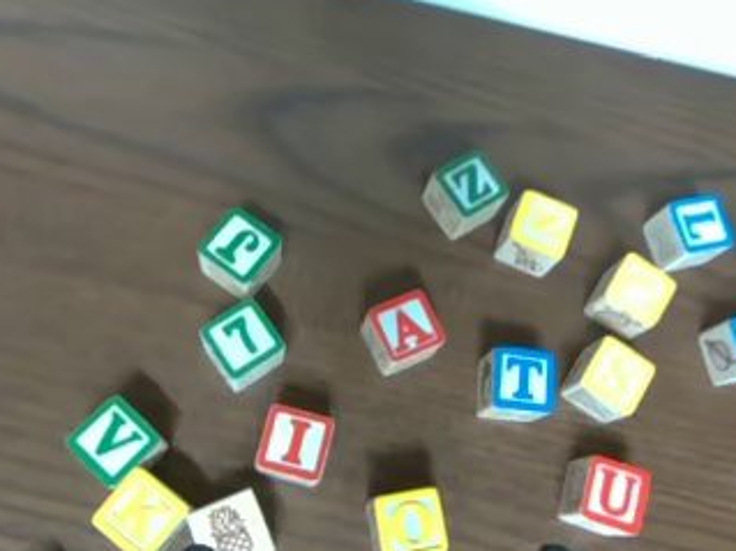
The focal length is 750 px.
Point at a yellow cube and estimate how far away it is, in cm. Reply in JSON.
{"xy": [139, 517], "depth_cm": 31.9}
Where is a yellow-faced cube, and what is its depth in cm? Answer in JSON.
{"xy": [534, 240], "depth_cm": 37.9}
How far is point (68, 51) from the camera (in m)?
0.407
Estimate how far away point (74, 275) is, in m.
0.375
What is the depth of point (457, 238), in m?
0.407
